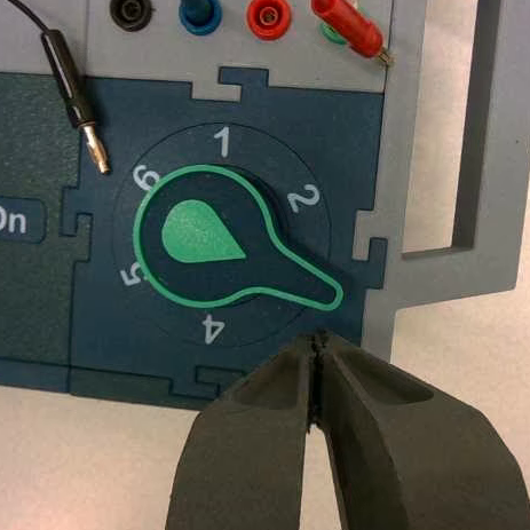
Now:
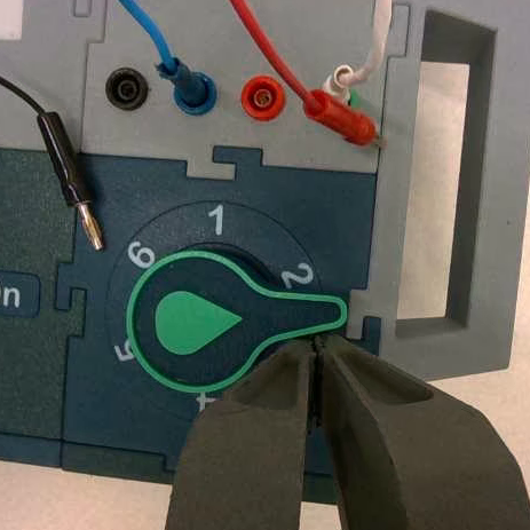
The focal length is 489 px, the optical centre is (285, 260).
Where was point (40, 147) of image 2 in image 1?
[44, 69]
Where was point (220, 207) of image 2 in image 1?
[226, 129]
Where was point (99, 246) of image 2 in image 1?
[104, 170]
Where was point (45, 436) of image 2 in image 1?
[53, 362]
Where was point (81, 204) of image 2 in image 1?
[86, 125]
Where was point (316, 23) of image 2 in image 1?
out of view
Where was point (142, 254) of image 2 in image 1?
[147, 177]
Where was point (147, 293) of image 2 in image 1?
[154, 208]
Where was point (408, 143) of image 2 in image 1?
[415, 61]
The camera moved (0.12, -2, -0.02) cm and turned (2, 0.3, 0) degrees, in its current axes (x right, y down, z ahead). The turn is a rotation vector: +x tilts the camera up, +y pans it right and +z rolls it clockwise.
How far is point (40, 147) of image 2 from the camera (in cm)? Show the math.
In image 1: (44, 69)
Lens distortion: small
Without the rotation = (44, 69) rotated by (-2, -0.3, 0) degrees = (44, 88)
Disparity in y = 88 - 147 = -59 px
Pixels from centre = 88 - 260 = -172 px
Depth = (focal length * move down - pixels from centre * move ahead) / disparity = (489 * (-2) - (-172) * (-0.02)) / (-59) = (-978 - 3.44) / (-59) = -981.44 / (-59) = 16.6 cm
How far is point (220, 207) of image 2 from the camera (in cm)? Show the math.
In image 1: (226, 129)
Lens distortion: small
Without the rotation = (226, 129) rotated by (-2, -0.3, 0) degrees = (224, 147)
Disparity in y = 147 - 207 = -60 px
Pixels from centre = 147 - 260 = -113 px
Depth = (focal length * move down - pixels from centre * move ahead) / disparity = (489 * (-2) - (-113) * (-0.02)) / (-60) = (-978 - 2.26) / (-60) = -980.26 / (-60) = 16.3 cm
